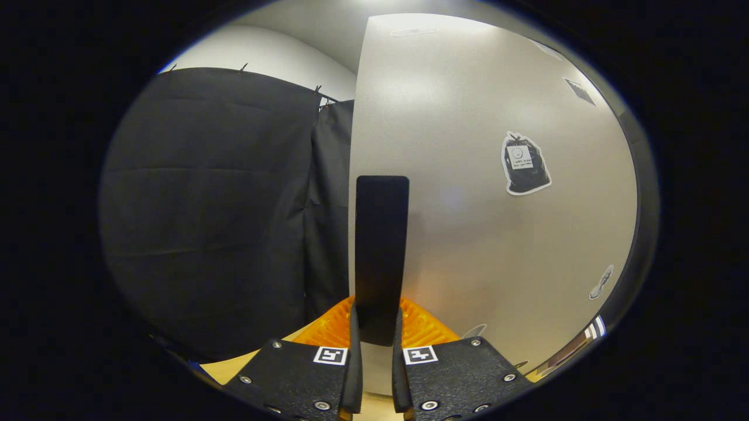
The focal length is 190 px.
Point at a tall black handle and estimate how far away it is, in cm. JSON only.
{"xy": [381, 256], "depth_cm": 11.4}
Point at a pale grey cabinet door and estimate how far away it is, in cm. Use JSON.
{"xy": [480, 234], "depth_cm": 13.2}
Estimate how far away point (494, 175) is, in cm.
12.3
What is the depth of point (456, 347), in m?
0.060
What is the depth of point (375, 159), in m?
0.158
